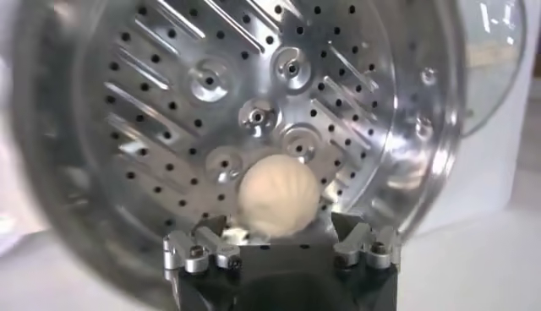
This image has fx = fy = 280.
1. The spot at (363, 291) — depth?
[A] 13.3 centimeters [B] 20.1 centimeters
[A] 13.3 centimeters
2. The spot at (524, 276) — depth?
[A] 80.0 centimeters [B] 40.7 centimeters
[B] 40.7 centimeters
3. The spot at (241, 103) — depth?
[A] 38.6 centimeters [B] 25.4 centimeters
[B] 25.4 centimeters
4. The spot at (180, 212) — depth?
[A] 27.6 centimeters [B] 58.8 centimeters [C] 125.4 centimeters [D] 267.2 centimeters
[A] 27.6 centimeters
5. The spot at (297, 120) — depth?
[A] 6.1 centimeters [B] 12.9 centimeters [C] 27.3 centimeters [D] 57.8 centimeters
[C] 27.3 centimeters
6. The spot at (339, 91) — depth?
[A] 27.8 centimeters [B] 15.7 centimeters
[A] 27.8 centimeters
